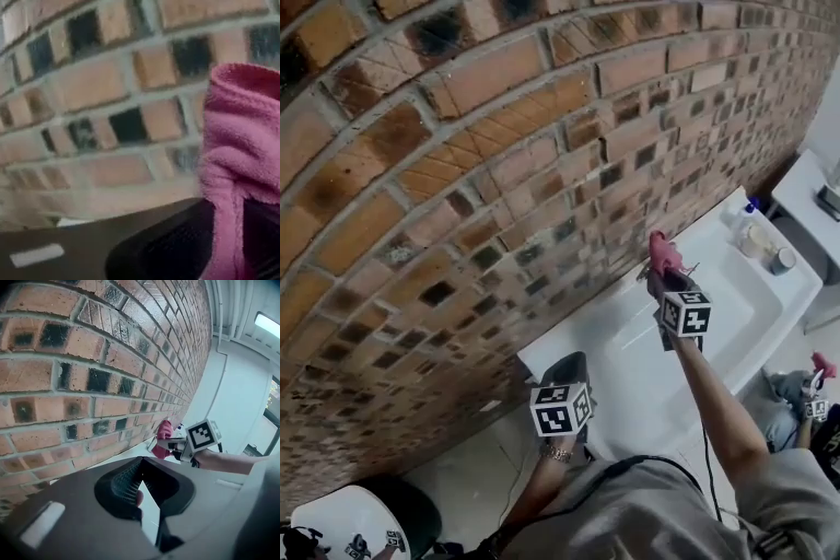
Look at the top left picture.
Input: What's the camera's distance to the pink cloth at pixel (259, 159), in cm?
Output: 7.1 centimetres
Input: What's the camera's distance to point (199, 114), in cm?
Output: 18.9 centimetres
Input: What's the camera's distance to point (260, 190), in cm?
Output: 7.4 centimetres
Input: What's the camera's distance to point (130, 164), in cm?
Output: 25.7 centimetres
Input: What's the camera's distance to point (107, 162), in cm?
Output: 27.0 centimetres
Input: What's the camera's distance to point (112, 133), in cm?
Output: 24.3 centimetres
